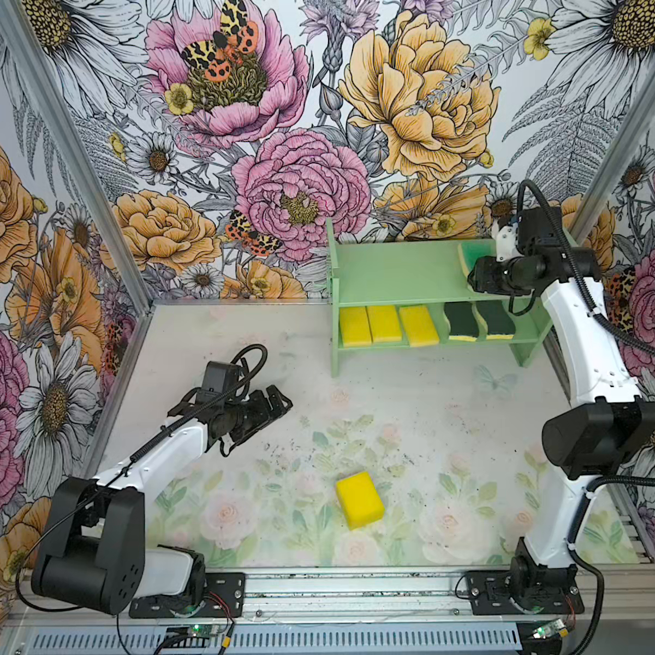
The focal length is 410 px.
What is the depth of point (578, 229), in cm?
107.4
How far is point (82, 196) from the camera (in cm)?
97.4
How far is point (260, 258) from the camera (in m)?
1.170
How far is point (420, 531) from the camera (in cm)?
82.6
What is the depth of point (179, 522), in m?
0.840
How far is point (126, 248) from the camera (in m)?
1.129
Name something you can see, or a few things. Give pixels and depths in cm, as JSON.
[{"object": "yellow sponge lying alone", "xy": [362, 504], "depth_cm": 82.3}]
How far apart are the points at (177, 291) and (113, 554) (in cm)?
94.3
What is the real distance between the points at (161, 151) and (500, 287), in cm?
79.3
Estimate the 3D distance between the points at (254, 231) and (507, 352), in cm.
76.0
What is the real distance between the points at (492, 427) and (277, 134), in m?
0.836
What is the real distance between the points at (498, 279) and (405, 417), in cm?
40.4
